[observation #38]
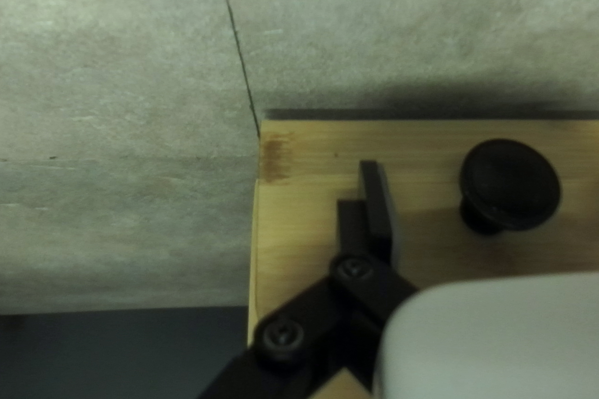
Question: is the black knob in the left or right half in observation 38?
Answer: Right.

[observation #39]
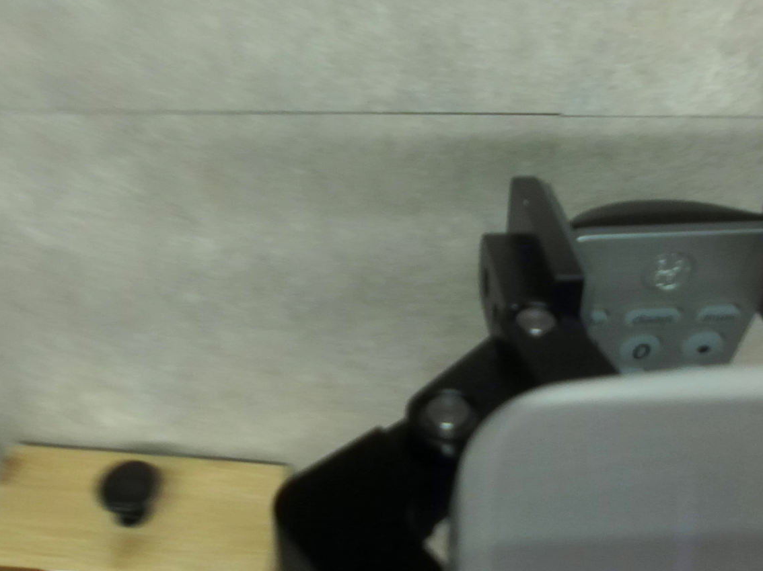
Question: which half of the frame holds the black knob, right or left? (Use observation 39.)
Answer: Left.

